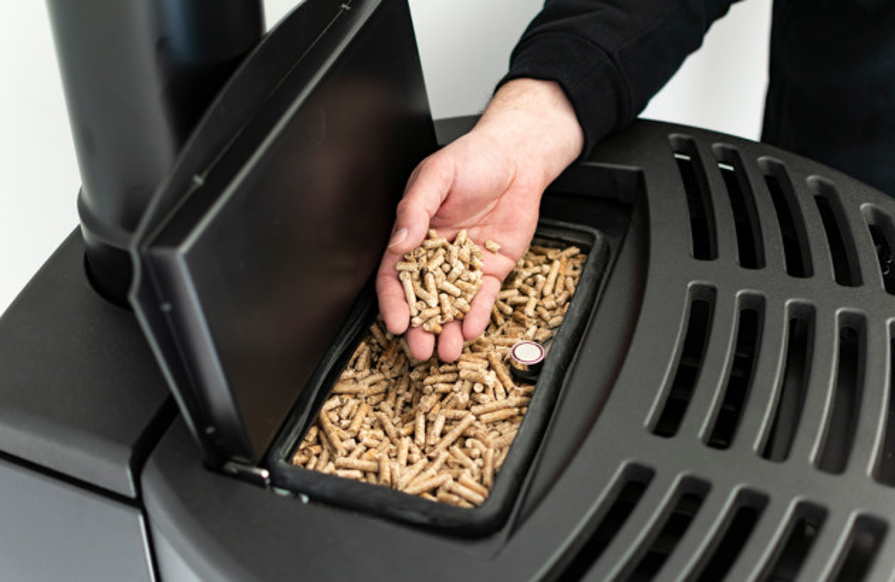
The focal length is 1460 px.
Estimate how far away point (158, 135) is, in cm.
88.9
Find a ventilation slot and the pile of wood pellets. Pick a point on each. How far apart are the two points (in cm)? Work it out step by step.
Ventilation slot: at (844, 399), depth: about 93.0 cm
Pile of wood pellets: at (441, 399), depth: about 96.5 cm
Difference across the image: about 25.8 cm
Depth difference = 96.5 - 93.0 = 3.5 cm
Straight-line distance = sqrt(difference across the image^2 + depth difference^2) = sqrt(25.8^2 + 3.5^2) = 26.0 cm
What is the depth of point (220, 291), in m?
0.824
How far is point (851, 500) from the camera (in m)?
0.849
